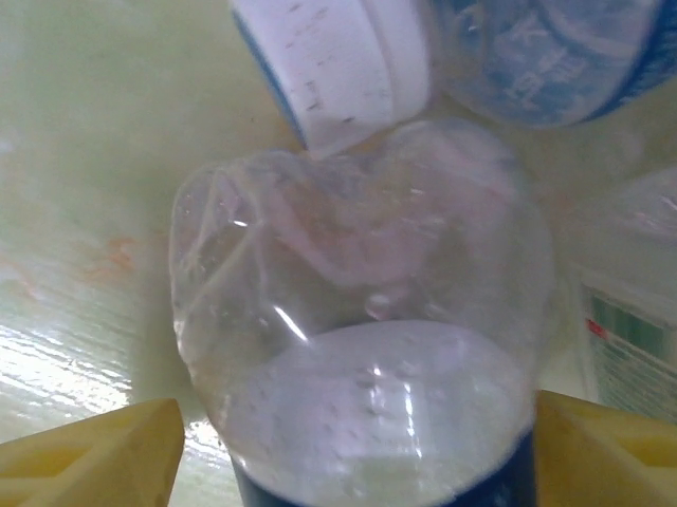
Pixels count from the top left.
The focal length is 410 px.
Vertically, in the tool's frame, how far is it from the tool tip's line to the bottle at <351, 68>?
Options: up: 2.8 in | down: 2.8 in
up: 2.8 in
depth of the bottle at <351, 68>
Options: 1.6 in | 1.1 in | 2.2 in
2.2 in
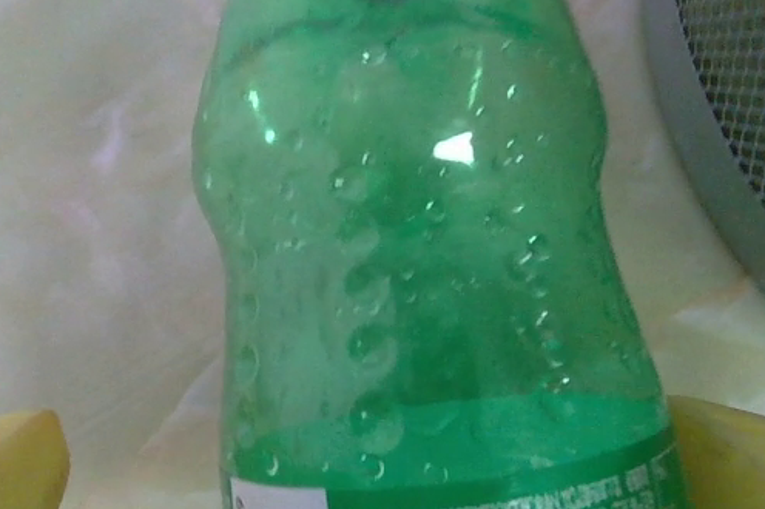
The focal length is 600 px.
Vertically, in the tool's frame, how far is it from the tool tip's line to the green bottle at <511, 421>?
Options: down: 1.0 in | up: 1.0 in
up: 1.0 in
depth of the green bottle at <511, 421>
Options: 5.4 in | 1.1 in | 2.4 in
2.4 in
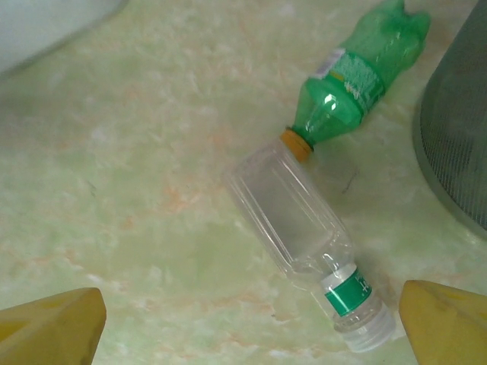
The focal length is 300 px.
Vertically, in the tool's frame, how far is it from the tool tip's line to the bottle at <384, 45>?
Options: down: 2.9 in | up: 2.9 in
up: 2.9 in
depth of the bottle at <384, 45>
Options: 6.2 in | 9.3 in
9.3 in
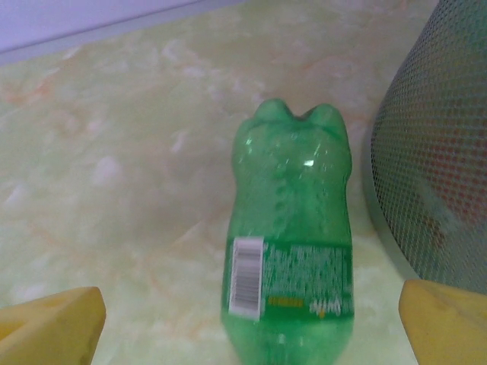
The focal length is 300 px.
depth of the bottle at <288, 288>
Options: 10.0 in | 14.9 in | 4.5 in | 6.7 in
4.5 in
